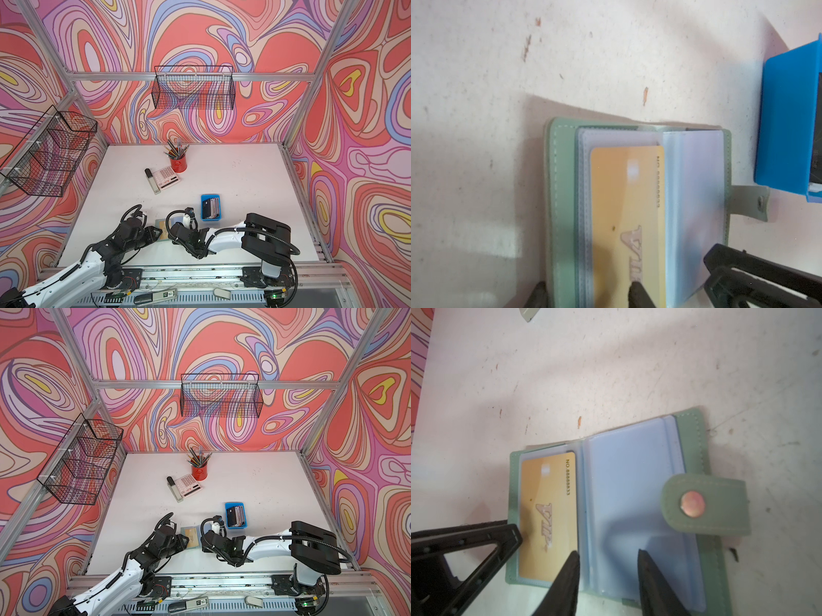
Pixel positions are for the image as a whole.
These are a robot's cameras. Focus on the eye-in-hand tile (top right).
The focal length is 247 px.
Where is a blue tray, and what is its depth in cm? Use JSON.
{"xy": [788, 112], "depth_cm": 21.1}
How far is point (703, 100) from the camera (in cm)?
16.7
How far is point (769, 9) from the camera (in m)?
0.239
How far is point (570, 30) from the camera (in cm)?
10.1
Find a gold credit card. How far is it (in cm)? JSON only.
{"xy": [620, 215], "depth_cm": 10.6}
